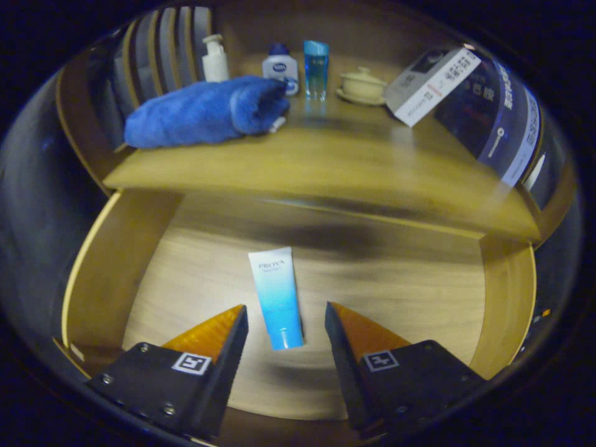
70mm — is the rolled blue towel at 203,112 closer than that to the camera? No
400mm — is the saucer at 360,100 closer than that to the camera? Yes
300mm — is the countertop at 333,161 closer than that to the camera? Yes
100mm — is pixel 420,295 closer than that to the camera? No
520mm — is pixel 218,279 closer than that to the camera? Yes
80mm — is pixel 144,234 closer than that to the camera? No
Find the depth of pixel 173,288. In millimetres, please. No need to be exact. Around 198mm
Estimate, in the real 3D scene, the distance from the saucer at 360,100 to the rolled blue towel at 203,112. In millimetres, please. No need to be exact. Around 248mm
